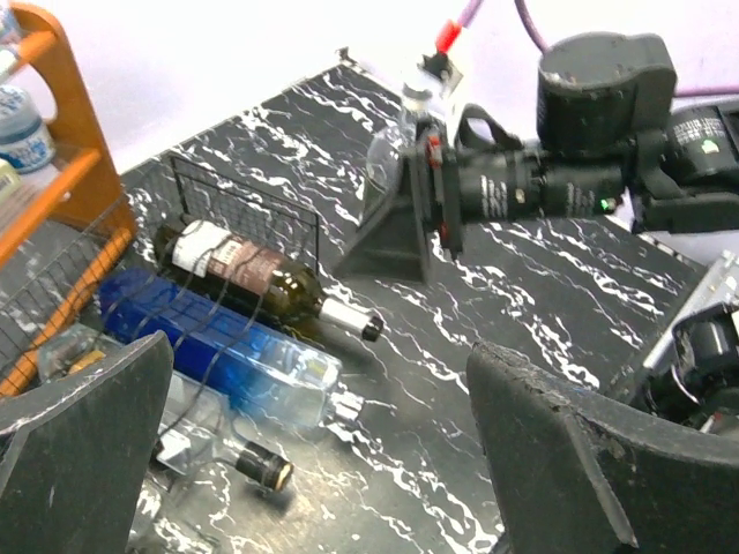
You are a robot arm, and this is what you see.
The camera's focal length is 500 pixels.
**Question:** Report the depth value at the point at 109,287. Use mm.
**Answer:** From where the picture was taken, the point at 109,287 is about 528 millimeters away.

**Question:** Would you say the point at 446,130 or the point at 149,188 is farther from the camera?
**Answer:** Checking the point at 446,130 against the point at 149,188, the farther from the camera turns out to be the point at 149,188.

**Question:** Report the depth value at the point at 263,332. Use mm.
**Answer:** The camera is separated from the point at 263,332 by 517 millimeters.

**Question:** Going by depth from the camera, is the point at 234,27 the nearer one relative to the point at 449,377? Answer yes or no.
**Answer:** No.

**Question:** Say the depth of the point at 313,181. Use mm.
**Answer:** The point at 313,181 sits 770 millimeters from the camera.

